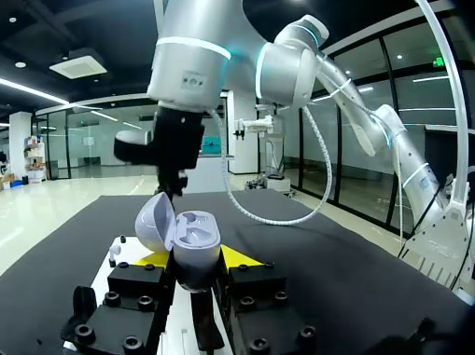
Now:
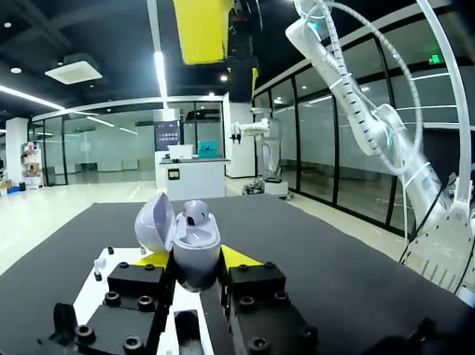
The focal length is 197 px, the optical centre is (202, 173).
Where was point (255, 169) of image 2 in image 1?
[258, 165]
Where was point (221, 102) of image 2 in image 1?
[225, 99]
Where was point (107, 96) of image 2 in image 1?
[112, 90]
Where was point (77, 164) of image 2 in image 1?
[80, 158]
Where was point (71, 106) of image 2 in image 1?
[75, 100]
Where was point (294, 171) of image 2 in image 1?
[297, 169]
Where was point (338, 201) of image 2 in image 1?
[339, 200]
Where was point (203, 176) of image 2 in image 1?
[206, 171]
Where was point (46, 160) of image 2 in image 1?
[49, 154]
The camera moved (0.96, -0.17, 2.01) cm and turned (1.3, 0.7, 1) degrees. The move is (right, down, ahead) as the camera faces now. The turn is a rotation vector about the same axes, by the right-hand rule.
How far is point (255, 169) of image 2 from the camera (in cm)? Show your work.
Same point in image 1: (258, 165)
Lens distortion: small
Corrected for the turn = (258, 165) rotated by (-1.3, -0.7, -1) degrees = (255, 169)
Shift in x = 255 - 255 = 0 px, too small to triangulate
Estimated depth ~ 441.4 cm
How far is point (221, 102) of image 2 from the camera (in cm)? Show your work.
Same point in image 1: (225, 99)
Lens distortion: too large to triangulate
Estimated depth ~ 460.9 cm
